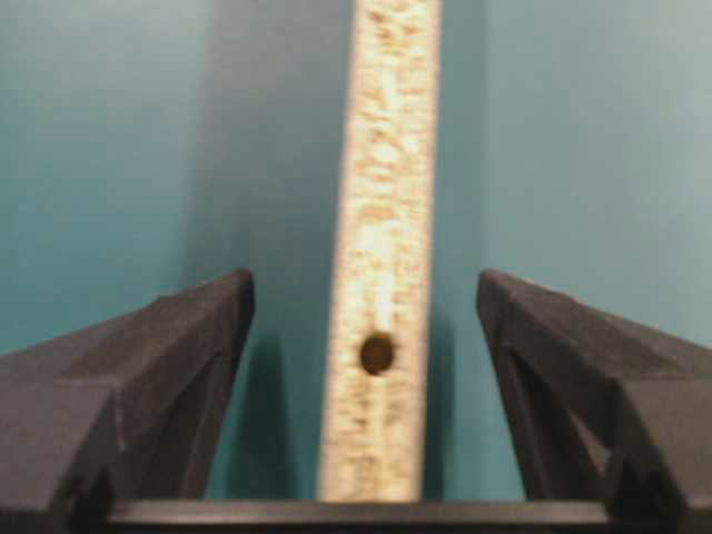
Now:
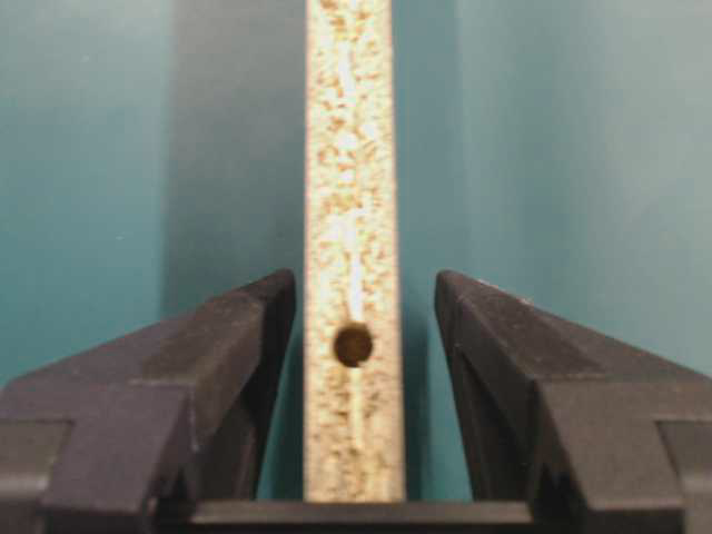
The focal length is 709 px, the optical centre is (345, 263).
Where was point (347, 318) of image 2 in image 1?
[374, 327]
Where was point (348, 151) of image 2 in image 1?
[387, 163]
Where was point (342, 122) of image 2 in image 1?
[382, 134]
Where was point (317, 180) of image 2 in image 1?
[353, 190]
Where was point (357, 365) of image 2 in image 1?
[382, 374]
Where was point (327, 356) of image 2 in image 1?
[351, 364]
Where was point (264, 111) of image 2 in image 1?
[292, 121]
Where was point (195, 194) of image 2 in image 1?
[217, 196]
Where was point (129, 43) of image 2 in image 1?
[164, 44]
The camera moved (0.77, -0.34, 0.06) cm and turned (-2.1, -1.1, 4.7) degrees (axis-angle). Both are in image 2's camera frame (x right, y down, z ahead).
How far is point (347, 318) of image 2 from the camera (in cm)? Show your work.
Same point in image 1: (374, 327)
Lens distortion: small
With the camera's turn undone = (374, 327) rotated by (2.1, 1.1, -4.7) degrees = (392, 298)
Parallax in x = 392 − 347 = 45 px
Pixels from centre = 392 − 345 = 47 px
Depth = (focal length × move right − pixels from centre × move ahead) / parallax = (709 × 0.77 − 47 × 0.06) / 45 = (545.93 − 2.82) / 45 = 543.11 / 45 = 12.1 cm
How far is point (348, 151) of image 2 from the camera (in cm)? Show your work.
Same point in image 1: (387, 163)
Lens distortion: small
With the camera's turn undone = (387, 163) rotated by (2.1, 1.1, -4.7) degrees = (391, 133)
Parallax in x = 391 − 348 = 43 px
Pixels from centre = 391 − 345 = 46 px
Depth = (focal length × move right − pixels from centre × move ahead) / parallax = (709 × 0.77 − 46 × 0.06) / 43 = (545.93 − 2.76) / 43 = 543.17 / 43 = 12.6 cm
